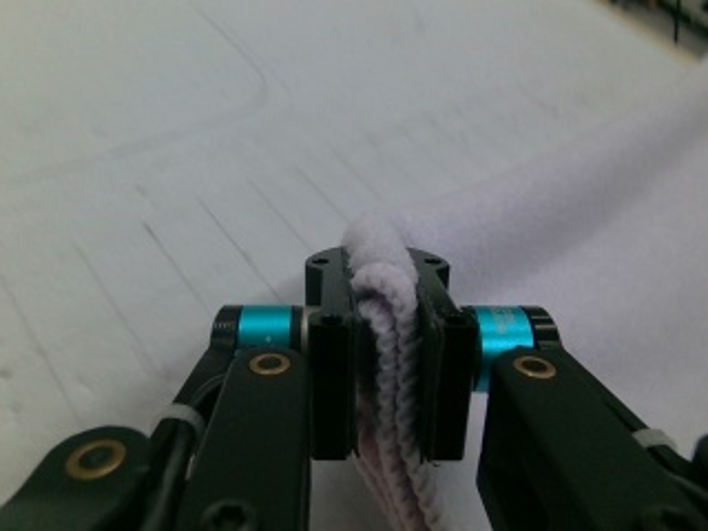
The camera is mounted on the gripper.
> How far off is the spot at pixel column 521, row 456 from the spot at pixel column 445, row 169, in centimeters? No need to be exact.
Looks like 15 cm.
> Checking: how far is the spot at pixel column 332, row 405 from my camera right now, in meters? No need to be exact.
Approximately 0.08 m.
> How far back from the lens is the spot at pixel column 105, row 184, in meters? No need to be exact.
0.14 m.
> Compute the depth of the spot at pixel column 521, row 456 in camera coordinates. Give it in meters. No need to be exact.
Its depth is about 0.07 m.
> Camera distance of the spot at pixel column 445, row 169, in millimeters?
Estimated at 202 mm.
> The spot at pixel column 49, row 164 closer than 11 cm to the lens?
No
